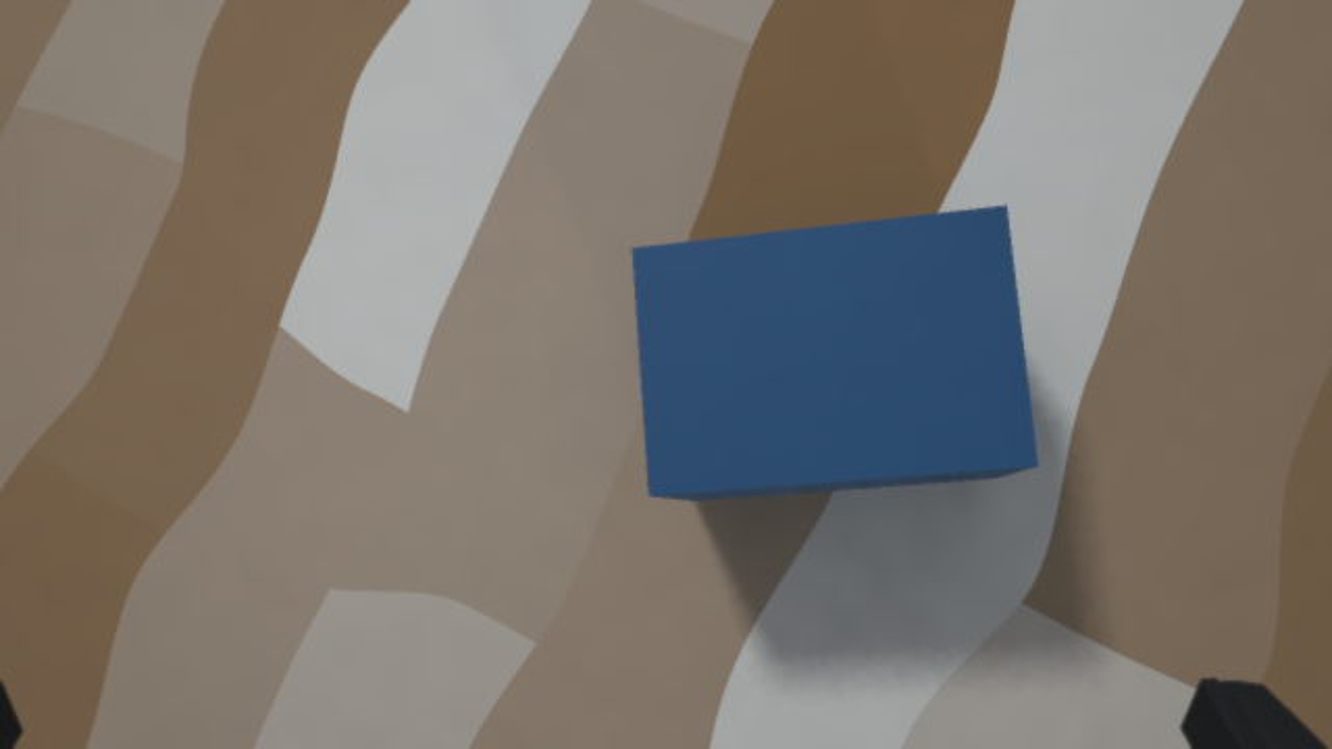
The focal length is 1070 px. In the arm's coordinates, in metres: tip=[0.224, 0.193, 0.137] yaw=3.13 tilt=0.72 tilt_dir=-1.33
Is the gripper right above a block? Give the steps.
Block: at (833, 358)
Spot straight below the gripper: (749, 597)
Error right in the picture ≈ 0.019 m
Error up in the picture ≈ 0.042 m
Picture right, in the arm's axes = (cos(yaw), sin(yaw)) = (cos(3.13), sin(3.13)) = (-1.000, 0.012)
Picture up, in the arm's axes = (-sin(yaw), cos(yaw)) = (-0.012, -1.000)
Move = error right × picture right + error up × picture up = 0.019 × (-1.000, 0.012) + 0.042 × (-0.012, -1.000) = (-0.020, -0.042) m
New position = tip + move = (0.224, 0.193) + (-0.020, -0.042) = (0.204, 0.151) m
Distance to move = √((-0.020)² + (-0.042)²) = 0.047 m
Lined up (within 0.02 m)? 0.047 ≥ 0.02, so no
